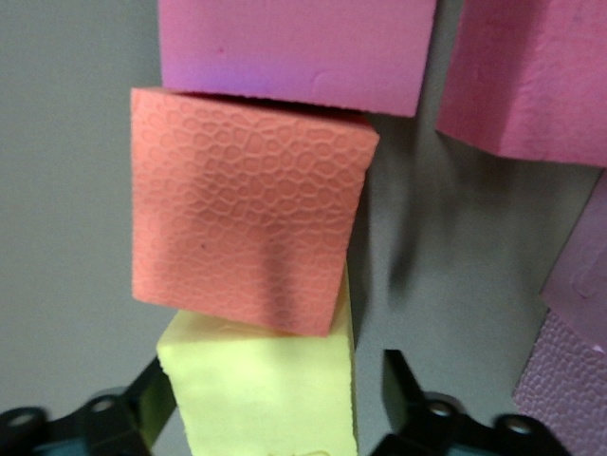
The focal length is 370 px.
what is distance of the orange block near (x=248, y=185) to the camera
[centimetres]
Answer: 9.2
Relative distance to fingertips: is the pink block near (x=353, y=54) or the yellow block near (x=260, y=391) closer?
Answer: yellow block
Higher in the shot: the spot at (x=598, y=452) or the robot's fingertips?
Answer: the robot's fingertips
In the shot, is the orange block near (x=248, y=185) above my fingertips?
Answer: yes
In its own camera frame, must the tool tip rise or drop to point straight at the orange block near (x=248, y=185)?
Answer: up
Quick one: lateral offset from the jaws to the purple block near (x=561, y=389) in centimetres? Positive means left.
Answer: -11.8
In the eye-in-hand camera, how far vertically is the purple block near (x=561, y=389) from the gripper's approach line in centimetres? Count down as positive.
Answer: 0.3
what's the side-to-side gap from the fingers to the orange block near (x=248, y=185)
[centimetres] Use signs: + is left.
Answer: 0.4
